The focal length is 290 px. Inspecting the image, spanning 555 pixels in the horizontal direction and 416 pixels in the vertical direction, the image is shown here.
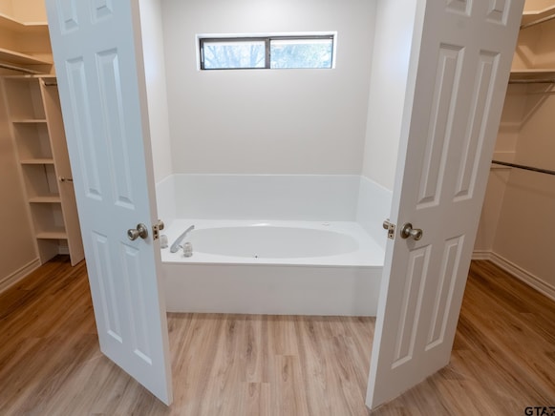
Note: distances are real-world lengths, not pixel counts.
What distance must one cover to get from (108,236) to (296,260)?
121 cm

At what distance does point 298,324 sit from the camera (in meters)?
2.02

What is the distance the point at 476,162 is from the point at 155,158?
224cm

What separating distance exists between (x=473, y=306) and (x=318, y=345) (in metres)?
1.33

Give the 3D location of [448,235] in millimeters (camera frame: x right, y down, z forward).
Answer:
(765, 122, 1314)

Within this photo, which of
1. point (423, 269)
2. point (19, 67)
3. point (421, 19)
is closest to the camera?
point (421, 19)

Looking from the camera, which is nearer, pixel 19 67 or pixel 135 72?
pixel 135 72

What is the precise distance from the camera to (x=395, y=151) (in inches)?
84.7

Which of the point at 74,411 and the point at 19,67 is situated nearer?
the point at 74,411

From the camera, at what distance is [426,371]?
62.7 inches

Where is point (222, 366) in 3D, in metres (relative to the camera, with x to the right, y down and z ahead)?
(-0.32, 0.92, 1.64)

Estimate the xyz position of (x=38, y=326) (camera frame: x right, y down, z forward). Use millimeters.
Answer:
(-1637, 815, 1901)

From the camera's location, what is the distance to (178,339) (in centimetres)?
185

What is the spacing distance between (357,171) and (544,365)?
1.92m

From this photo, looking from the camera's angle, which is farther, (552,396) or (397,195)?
(552,396)

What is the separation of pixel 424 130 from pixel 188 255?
5.51 feet

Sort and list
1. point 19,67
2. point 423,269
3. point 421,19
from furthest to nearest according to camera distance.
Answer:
point 19,67
point 423,269
point 421,19

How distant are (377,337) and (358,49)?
95.3 inches

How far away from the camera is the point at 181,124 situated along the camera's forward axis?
2801 millimetres

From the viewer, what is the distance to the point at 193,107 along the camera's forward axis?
108 inches

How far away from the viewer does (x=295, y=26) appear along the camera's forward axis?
257cm

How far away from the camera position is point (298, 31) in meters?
2.59

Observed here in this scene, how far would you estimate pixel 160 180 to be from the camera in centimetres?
255
